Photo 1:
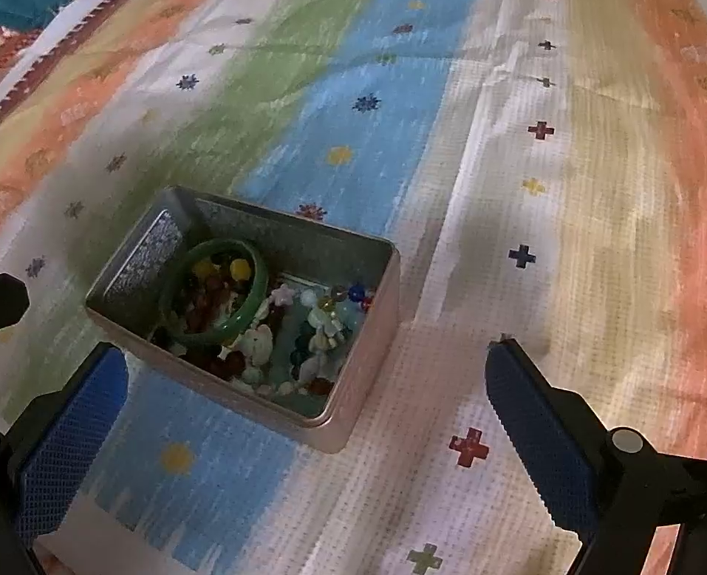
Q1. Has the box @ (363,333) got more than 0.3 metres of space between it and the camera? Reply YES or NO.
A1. NO

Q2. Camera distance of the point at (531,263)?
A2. approximately 0.26 metres

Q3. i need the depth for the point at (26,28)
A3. approximately 0.54 metres

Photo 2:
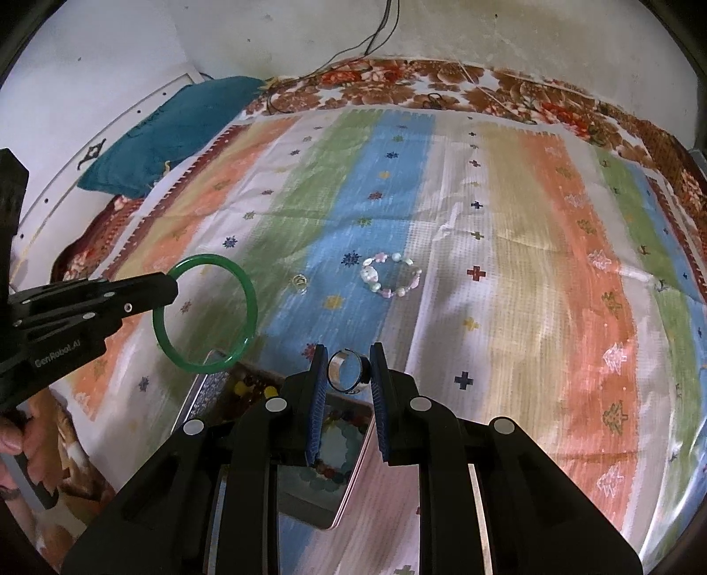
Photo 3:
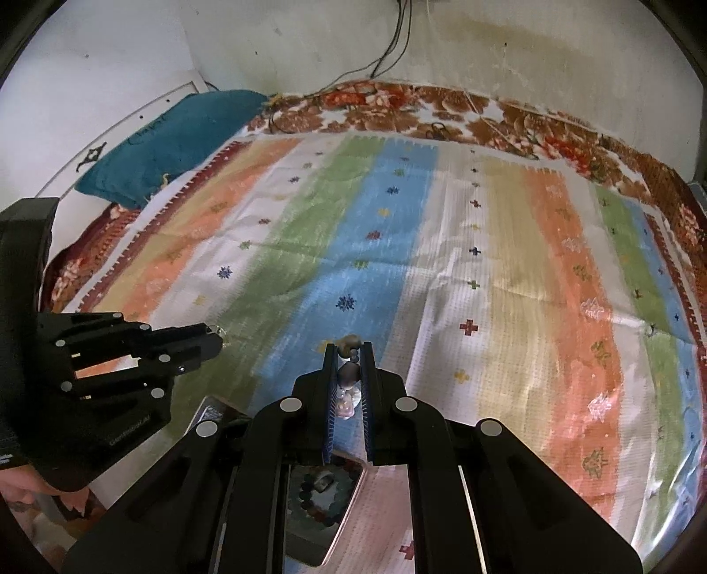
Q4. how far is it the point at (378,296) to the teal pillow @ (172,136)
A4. approximately 0.76 metres

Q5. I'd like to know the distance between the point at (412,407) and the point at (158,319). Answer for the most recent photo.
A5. approximately 0.38 metres

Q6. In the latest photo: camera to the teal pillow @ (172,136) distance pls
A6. approximately 0.57 metres

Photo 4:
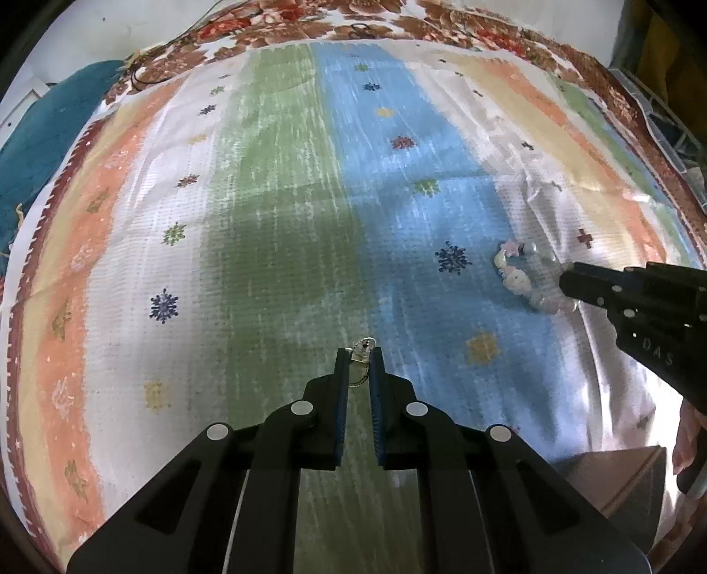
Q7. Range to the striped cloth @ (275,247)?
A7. approximately 0.16 metres

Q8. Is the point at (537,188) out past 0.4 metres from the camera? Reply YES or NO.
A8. NO

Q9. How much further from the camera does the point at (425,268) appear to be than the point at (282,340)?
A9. approximately 0.02 metres

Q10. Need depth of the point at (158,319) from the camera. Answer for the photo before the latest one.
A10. approximately 0.31 metres

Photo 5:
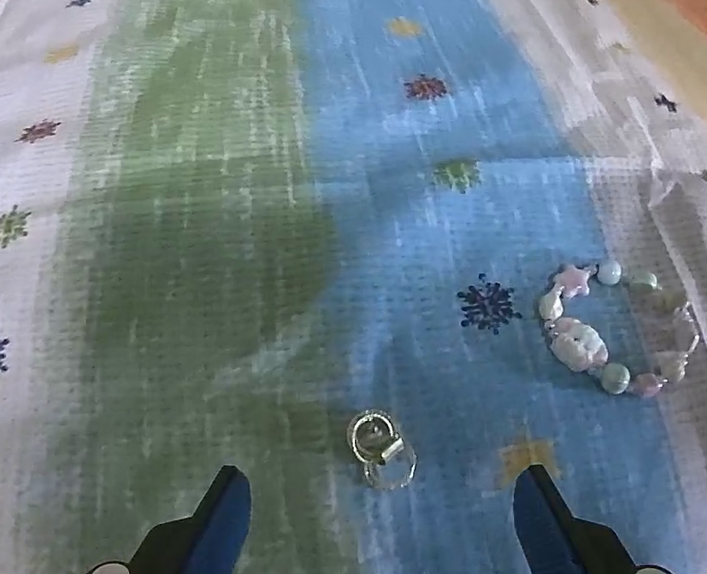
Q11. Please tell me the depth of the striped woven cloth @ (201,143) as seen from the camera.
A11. approximately 0.21 metres

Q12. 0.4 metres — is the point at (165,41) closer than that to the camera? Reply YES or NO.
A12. YES

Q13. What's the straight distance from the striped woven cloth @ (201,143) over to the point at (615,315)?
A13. approximately 0.18 metres

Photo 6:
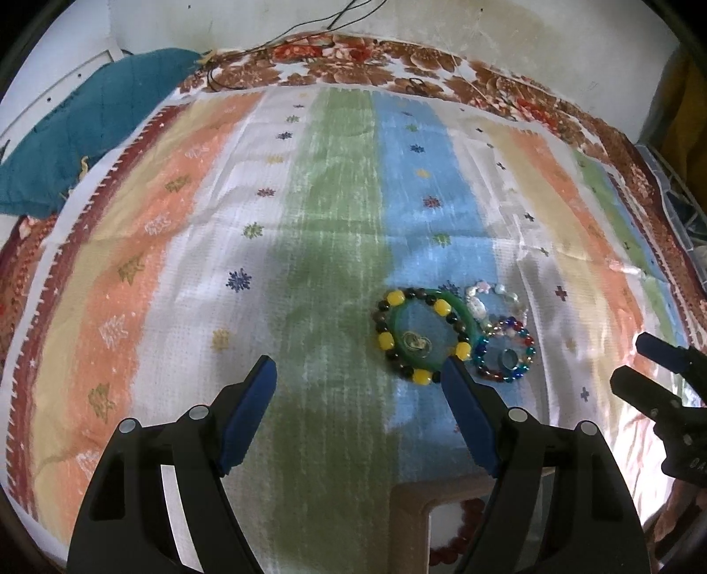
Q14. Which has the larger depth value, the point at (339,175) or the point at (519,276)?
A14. the point at (339,175)

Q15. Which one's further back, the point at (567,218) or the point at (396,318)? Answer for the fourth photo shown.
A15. the point at (567,218)

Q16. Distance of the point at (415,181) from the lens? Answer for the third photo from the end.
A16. approximately 0.18 metres

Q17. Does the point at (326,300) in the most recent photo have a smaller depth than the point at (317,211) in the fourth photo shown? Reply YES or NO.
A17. NO

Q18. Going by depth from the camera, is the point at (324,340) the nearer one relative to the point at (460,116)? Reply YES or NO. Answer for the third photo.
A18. YES

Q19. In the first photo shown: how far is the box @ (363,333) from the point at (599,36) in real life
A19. approximately 0.38 metres

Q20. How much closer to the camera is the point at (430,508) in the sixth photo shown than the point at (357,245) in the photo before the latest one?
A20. 0.09 metres

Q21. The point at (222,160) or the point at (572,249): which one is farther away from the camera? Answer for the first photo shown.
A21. the point at (222,160)

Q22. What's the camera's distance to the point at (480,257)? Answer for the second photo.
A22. approximately 0.27 metres

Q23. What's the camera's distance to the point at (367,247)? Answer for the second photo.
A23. approximately 0.31 metres

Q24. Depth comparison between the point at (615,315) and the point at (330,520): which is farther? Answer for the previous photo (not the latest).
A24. the point at (615,315)

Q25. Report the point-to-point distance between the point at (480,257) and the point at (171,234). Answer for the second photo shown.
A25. approximately 0.49 metres

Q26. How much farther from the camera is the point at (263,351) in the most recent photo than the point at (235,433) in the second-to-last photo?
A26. 0.04 metres

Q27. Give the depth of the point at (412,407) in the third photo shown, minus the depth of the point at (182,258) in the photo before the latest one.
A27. -0.11 metres

